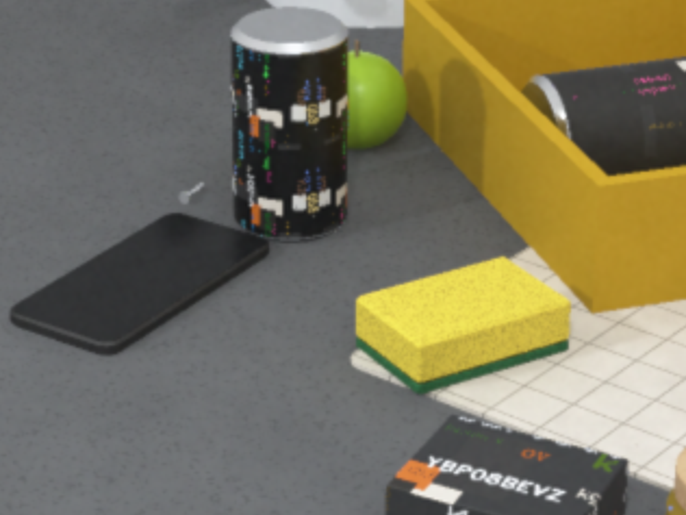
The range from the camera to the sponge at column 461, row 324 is 4 ft.
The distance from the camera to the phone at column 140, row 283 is 4 ft.
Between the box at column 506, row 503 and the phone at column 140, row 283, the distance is 1 ft.
